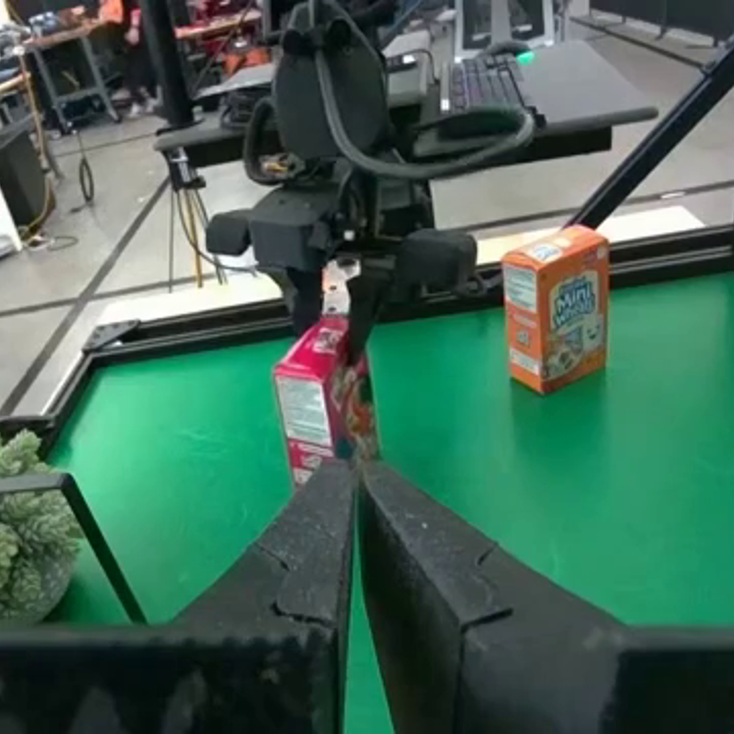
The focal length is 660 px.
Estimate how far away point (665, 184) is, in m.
2.86
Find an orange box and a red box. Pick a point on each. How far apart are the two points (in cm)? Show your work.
Orange box: pixel (557, 268), depth ≈ 51.4 cm
Red box: pixel (321, 386), depth ≈ 44.9 cm
Gap in the image plane ≈ 20.8 cm
Depth gap = 51.4 - 44.9 = 6.5 cm
Total distance = sqrt(gap in the image plane^2 + depth gap^2) = sqrt(20.8^2 + 6.5^2) = 21.8 cm
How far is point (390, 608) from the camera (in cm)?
8.1
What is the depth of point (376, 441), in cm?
54.6
